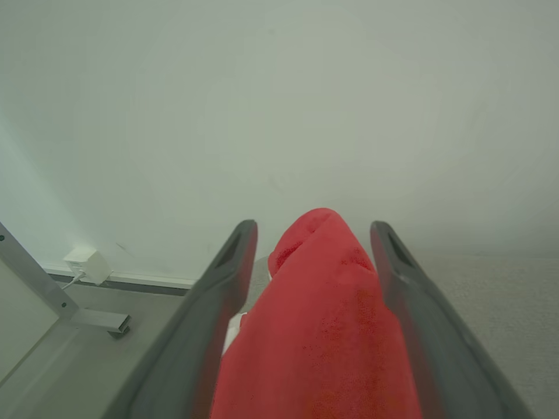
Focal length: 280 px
For my lab report, what is the width of the small white box?
(A) 12 centimetres
(B) 5 centimetres
=> A
How much distance separates the camera from the garment?
(A) 122 centimetres
(B) 13 centimetres
(C) 58 centimetres
(D) 27 centimetres
=> B
Report the depth value at the small white box.
(A) 73 centimetres
(B) 16 centimetres
(C) 44 centimetres
(D) 26 centimetres
=> A
I'm wondering how far the garment at pixel (x=314, y=364) is from the small white box at pixel (x=85, y=262).
(A) 128 centimetres
(B) 35 centimetres
(C) 54 centimetres
(D) 83 centimetres
=> D
